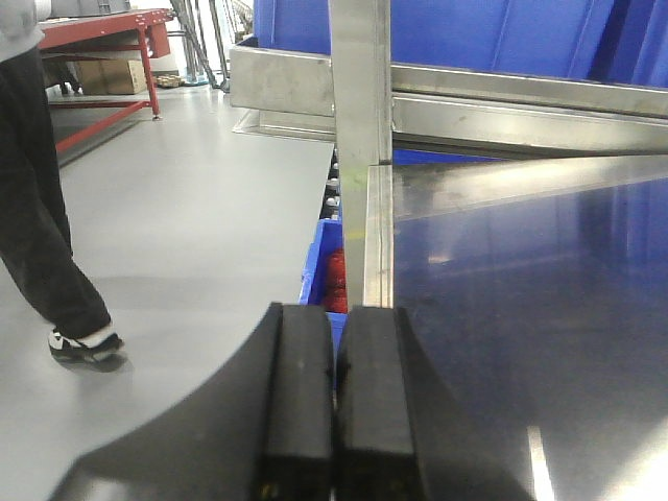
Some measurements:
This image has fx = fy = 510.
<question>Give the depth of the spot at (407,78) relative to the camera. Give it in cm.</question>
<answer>Approximately 60.5 cm</answer>
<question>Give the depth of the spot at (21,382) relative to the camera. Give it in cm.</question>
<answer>Approximately 134.2 cm</answer>
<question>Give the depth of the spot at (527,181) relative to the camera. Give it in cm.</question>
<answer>Approximately 54.4 cm</answer>
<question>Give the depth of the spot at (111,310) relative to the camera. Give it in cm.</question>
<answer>Approximately 162.2 cm</answer>
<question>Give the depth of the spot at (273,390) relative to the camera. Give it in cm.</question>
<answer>Approximately 8.5 cm</answer>
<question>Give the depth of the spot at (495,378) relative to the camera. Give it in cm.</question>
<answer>Approximately 29.3 cm</answer>
